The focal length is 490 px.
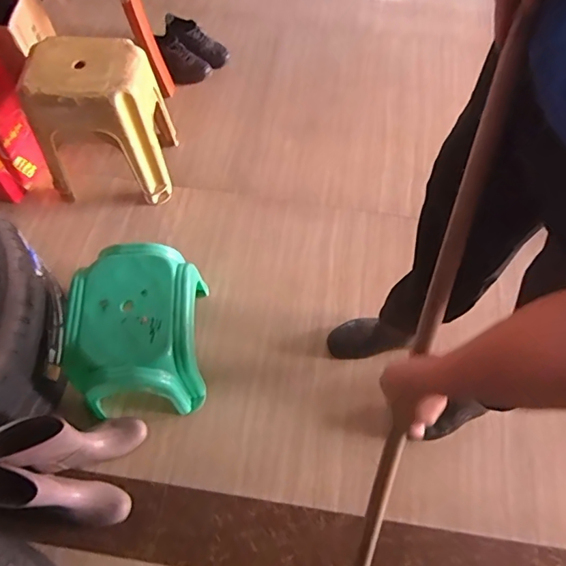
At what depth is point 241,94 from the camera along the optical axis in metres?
1.69

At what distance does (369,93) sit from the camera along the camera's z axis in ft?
5.63

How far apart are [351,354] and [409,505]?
0.37 m

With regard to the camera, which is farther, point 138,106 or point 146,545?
point 138,106

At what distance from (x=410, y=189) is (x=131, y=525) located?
1.17m

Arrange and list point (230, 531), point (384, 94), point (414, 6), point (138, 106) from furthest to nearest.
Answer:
1. point (414, 6)
2. point (384, 94)
3. point (138, 106)
4. point (230, 531)

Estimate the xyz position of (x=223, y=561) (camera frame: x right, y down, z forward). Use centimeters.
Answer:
(-12.6, 59.1, 103.1)

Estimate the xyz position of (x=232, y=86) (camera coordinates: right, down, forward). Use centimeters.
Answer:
(-17.9, -69.2, 170.3)

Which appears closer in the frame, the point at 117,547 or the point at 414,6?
the point at 117,547

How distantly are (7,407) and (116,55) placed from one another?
84.3 cm

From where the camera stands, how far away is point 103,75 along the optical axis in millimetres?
1151

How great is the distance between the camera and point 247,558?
3.380 ft

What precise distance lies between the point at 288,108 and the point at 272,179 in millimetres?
320

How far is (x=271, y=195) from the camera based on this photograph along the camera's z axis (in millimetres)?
1497

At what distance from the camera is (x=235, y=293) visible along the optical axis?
1.33m

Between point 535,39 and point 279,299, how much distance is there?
3.159 ft

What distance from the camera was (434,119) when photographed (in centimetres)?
160.9

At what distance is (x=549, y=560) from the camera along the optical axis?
1.07 m

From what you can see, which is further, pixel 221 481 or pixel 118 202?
pixel 118 202

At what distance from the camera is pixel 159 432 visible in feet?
3.76

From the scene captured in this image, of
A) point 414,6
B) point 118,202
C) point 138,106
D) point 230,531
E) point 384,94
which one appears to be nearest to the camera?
point 230,531

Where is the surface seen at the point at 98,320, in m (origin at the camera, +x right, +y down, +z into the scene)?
(-0.386, 0.079, 1.016)

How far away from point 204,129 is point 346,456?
110.8 cm
